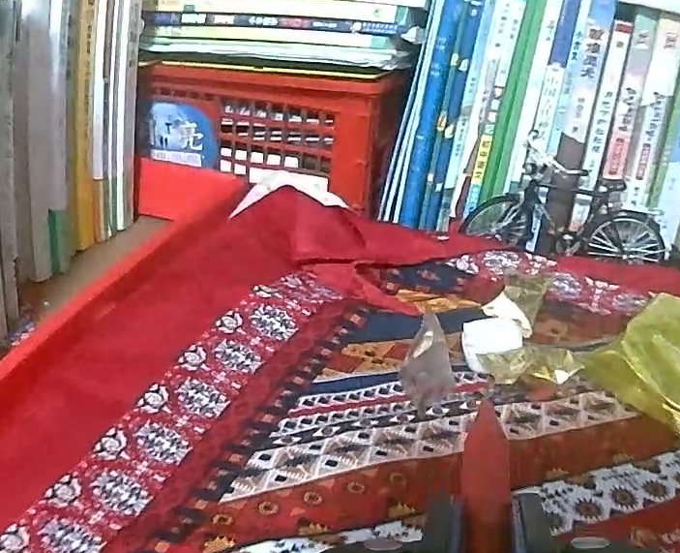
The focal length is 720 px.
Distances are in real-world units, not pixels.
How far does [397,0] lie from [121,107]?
22.9 cm

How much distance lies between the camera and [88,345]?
395 millimetres

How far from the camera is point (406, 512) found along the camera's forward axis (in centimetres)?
33.3

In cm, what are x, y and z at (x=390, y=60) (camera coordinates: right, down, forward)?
(3.3, -15.9, 52.1)

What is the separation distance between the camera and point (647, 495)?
34.5 centimetres

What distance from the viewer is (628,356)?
1.359ft

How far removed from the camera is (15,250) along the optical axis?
1.545 ft

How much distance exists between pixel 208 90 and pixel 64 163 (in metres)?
0.135

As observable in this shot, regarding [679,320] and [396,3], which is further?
[396,3]

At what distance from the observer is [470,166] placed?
0.562 metres

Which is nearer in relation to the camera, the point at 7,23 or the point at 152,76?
the point at 7,23

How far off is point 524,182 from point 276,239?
0.665ft

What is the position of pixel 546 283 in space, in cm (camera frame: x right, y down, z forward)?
(14.8, 0.4, 51.1)

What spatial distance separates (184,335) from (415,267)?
0.193m

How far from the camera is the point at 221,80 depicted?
1.857 ft

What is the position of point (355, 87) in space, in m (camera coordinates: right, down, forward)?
(0.008, -0.138, 0.523)

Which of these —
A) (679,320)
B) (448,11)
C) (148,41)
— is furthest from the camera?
(148,41)

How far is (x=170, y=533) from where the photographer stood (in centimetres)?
31.1

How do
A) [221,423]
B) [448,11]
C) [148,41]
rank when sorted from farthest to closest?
[148,41]
[448,11]
[221,423]

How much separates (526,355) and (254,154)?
28.7 cm

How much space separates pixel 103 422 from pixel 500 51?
378mm

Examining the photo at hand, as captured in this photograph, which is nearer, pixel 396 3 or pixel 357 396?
pixel 357 396

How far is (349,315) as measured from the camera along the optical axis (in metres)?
0.470
